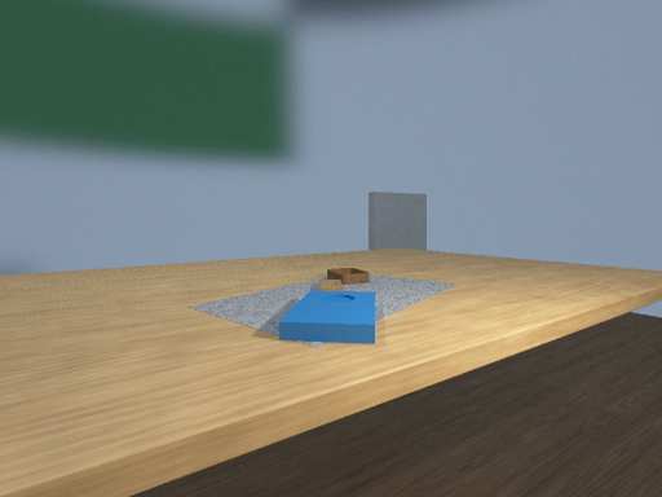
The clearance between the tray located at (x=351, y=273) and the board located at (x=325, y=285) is 0.4 inches.
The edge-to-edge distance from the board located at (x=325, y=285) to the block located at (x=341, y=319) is 2.6 inches.
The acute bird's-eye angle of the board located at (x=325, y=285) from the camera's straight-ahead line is 2°.
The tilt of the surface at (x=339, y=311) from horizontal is 0°.
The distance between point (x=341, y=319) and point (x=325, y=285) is 10.0 inches.
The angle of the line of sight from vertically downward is 85°.
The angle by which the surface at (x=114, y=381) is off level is 0°.
